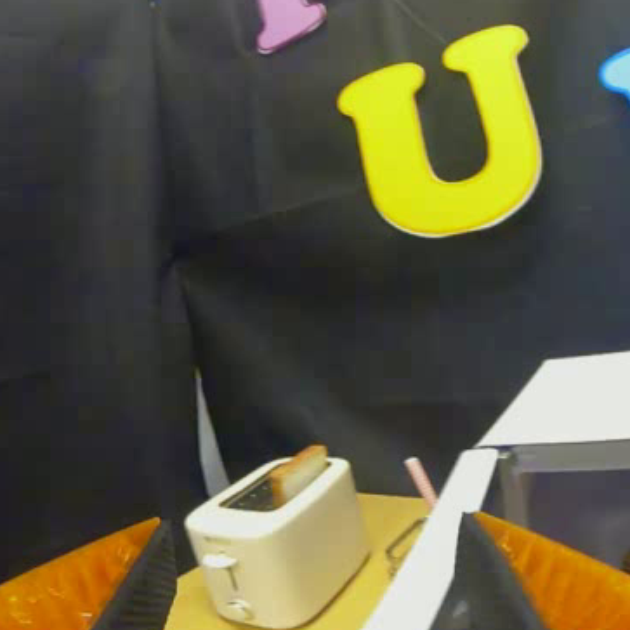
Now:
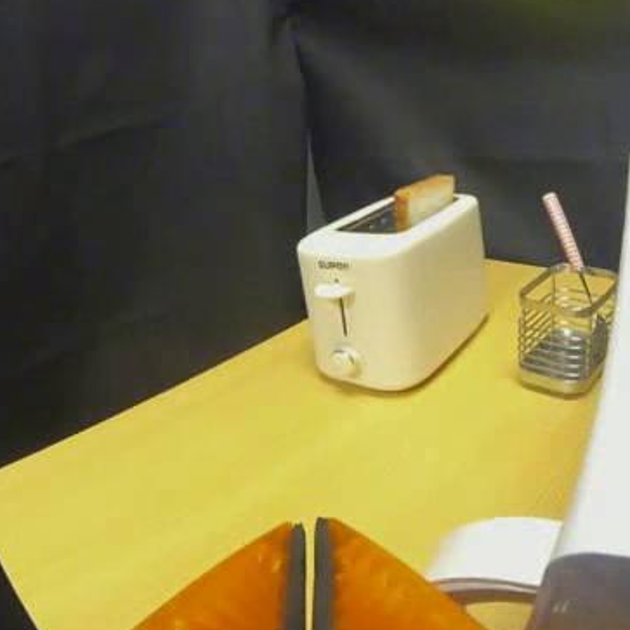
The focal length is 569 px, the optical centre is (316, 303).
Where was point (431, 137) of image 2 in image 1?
[310, 385]
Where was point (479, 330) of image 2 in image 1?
[360, 571]
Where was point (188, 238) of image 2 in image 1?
[85, 480]
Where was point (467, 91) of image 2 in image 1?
[340, 337]
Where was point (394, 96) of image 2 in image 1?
[273, 340]
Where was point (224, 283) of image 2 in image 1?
[122, 521]
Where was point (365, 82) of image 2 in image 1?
[245, 326]
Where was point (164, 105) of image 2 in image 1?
[57, 352]
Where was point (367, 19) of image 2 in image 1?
[245, 265]
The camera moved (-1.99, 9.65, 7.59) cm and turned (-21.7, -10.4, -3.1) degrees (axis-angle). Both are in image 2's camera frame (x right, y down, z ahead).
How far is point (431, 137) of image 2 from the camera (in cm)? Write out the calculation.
Same point in image 1: (310, 385)
Lens distortion: too large to triangulate
Depth ≈ 87.7 cm
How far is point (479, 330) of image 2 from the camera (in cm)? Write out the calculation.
Same point in image 1: (360, 571)
Lens distortion: too large to triangulate
Depth ≈ 62.7 cm
